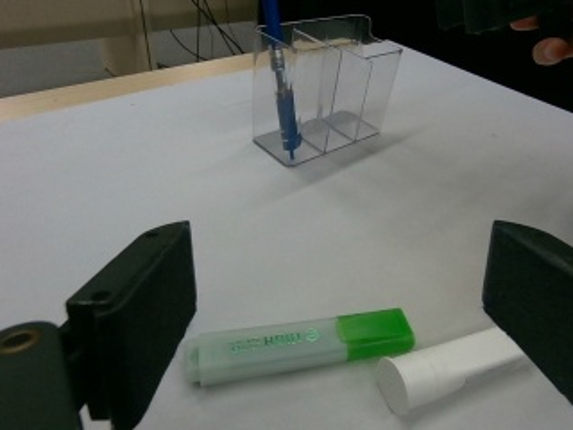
Please compare point x=126, y=45 and point x=513, y=361 and say which is nearer to the camera.
point x=513, y=361

Checking: how far is point x=487, y=378 from my camera right now?
20.4 cm

How far from the camera would you say point x=498, y=133 is?
42.9 cm

